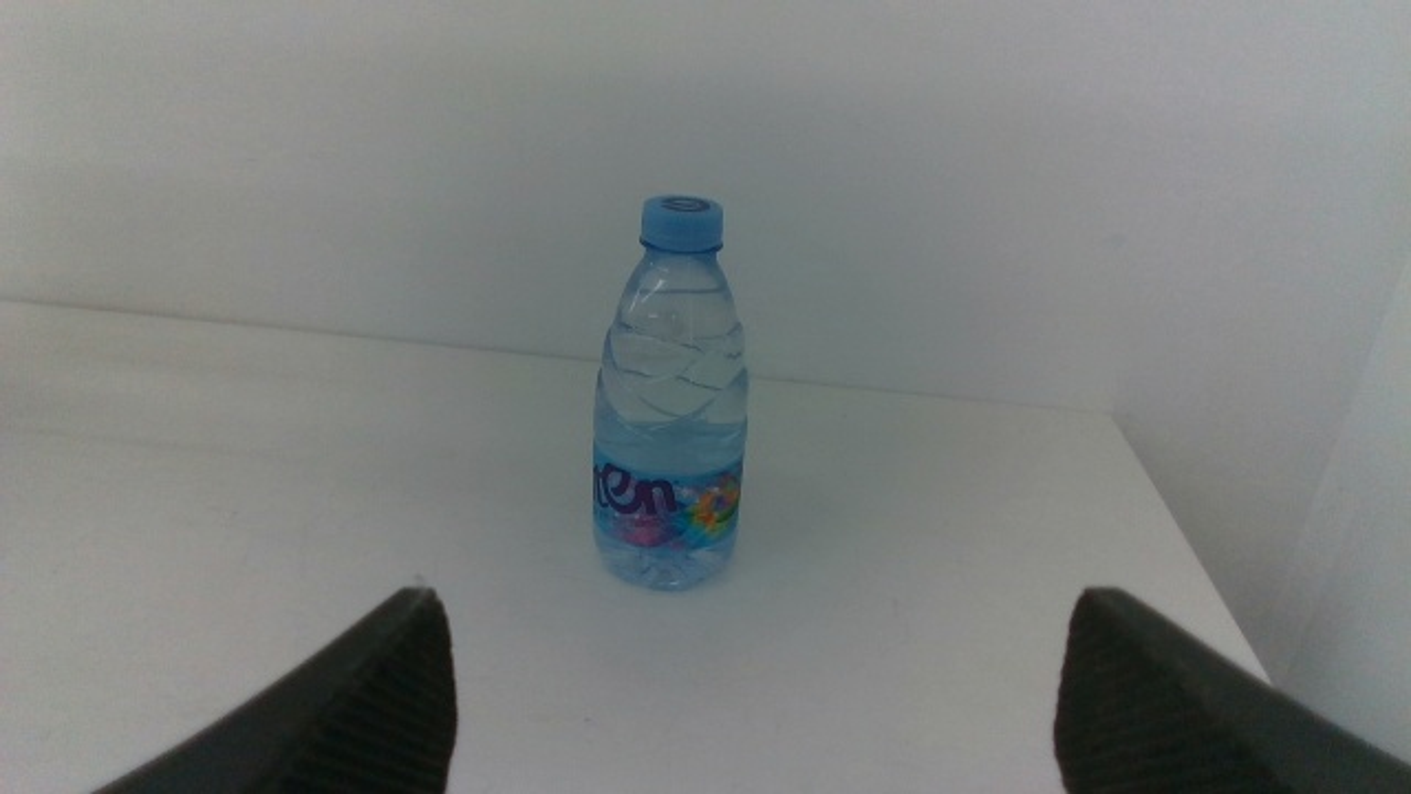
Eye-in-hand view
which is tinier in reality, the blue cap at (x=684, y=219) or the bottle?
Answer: The blue cap
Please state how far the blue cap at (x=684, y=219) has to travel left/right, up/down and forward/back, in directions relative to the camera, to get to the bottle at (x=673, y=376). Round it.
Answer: Left 0 centimetres, then down 6 centimetres, then forward 2 centimetres
